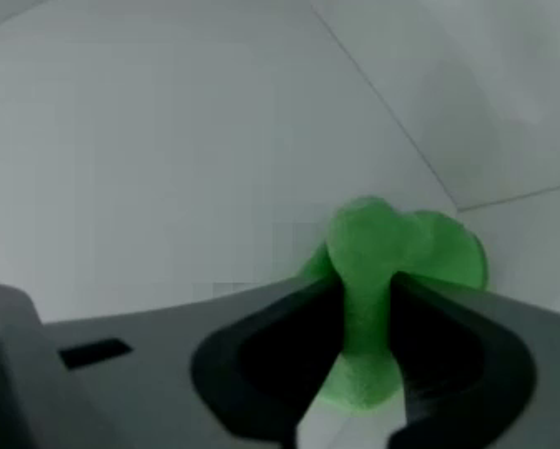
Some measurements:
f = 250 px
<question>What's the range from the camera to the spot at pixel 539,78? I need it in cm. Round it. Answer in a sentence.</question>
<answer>The range from the camera to the spot at pixel 539,78 is 7 centimetres.</answer>
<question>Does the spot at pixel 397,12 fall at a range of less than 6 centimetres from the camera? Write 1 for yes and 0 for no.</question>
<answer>0</answer>
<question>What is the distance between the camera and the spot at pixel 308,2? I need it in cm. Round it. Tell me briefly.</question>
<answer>The depth of the spot at pixel 308,2 is 15 centimetres.</answer>
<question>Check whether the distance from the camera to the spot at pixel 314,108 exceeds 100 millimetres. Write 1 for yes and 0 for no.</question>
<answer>1</answer>
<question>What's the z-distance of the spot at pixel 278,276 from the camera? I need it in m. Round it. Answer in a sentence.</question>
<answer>The range from the camera to the spot at pixel 278,276 is 0.13 metres.</answer>
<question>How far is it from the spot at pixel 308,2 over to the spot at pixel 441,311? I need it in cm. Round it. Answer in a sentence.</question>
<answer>The vector from the spot at pixel 308,2 to the spot at pixel 441,311 has a length of 22 centimetres.</answer>
